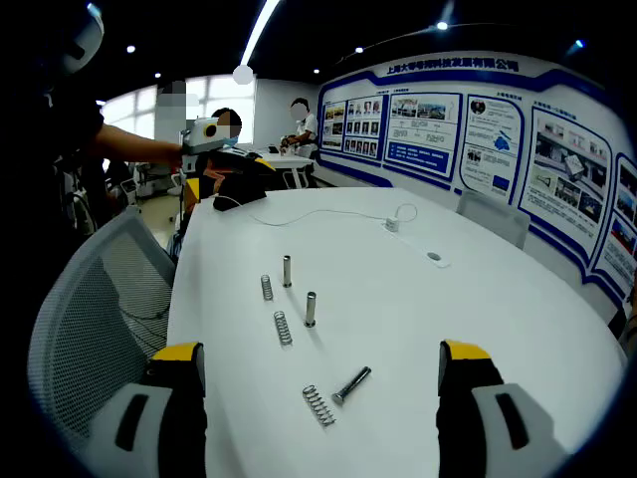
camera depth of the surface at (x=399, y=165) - 2.588 meters
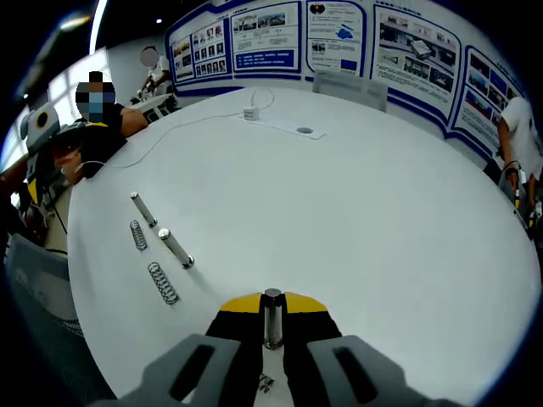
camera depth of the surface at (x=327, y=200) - 0.240 meters
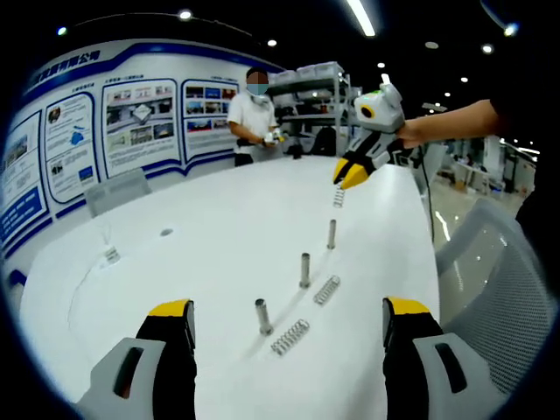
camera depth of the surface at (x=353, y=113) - 2.802 meters
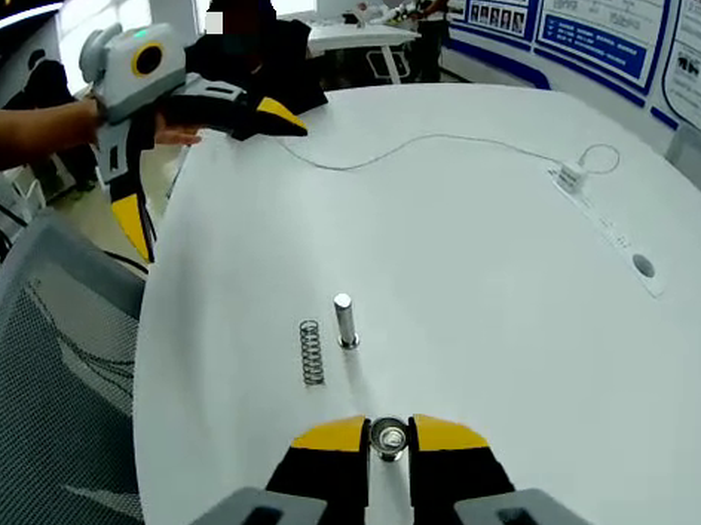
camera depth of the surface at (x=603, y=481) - 0.135 meters
